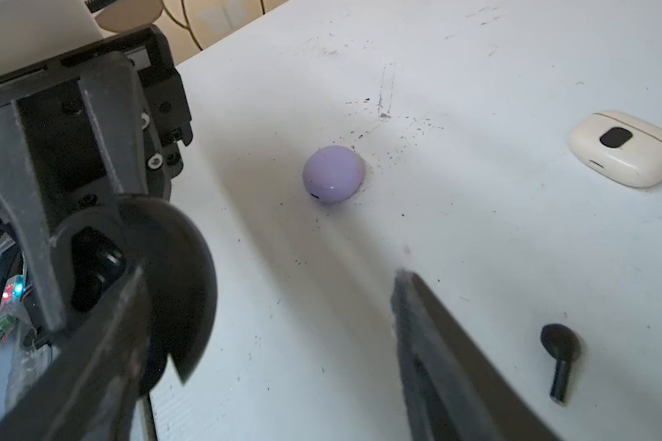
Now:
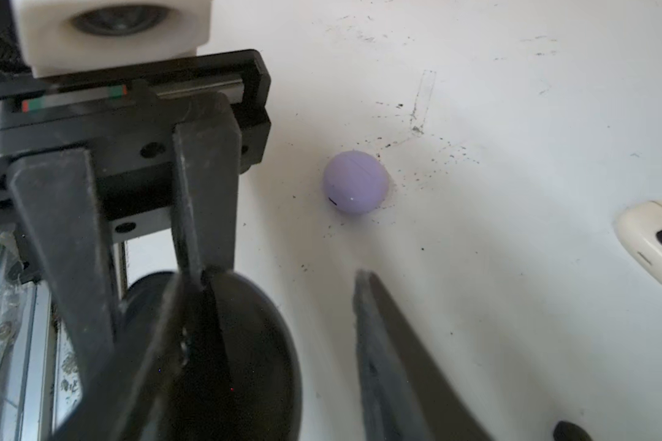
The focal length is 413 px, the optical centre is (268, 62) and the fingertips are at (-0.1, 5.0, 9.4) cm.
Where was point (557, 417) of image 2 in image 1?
[542, 322]
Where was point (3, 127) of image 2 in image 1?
out of view
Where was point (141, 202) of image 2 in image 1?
[91, 174]
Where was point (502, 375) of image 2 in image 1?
[491, 301]
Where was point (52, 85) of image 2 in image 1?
out of view
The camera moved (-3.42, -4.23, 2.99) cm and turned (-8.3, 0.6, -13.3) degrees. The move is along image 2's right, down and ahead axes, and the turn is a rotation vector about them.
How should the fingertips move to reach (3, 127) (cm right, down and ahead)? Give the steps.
Match in image 1: out of view, so can't triangulate
Depth ≈ 11.8 cm
Right of the camera ≈ -7.6 cm
Down from the camera ≈ 1.7 cm
From the fingertips = (right, down, depth) - fingertips = (-7.6, 1.7, 11.8) - (-0.1, 5.0, 9.4) = (-7.5, -3.3, 2.4) cm
Would the fingertips close on that exact spot? no
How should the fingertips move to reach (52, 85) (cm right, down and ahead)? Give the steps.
Match in image 1: out of view, so can't triangulate
Depth ≈ 13.1 cm
Right of the camera = (x - centre x) · depth / focal length = (52 - 268) · 13.1 / 413 = -6.9 cm
Down from the camera = (y - centre y) · depth / focal length = (85 - 62) · 13.1 / 413 = 0.7 cm
From the fingertips = (right, down, depth) - fingertips = (-6.9, 0.7, 13.1) - (-0.1, 5.0, 9.4) = (-6.8, -4.3, 3.7) cm
Would the fingertips close on that exact spot? no
